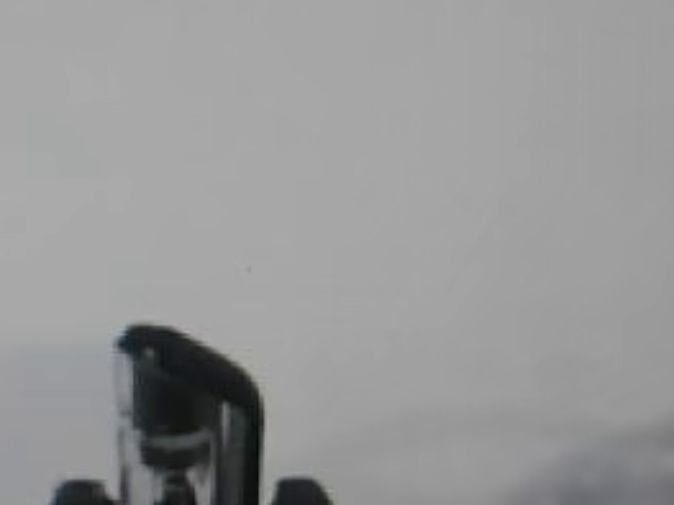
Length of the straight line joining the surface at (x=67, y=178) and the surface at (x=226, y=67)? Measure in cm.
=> 6.0cm.
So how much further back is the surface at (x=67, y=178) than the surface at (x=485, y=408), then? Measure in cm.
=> 5.1cm.
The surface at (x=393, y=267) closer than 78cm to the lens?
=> Yep.
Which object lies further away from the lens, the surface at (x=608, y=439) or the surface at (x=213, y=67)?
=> The surface at (x=213, y=67).
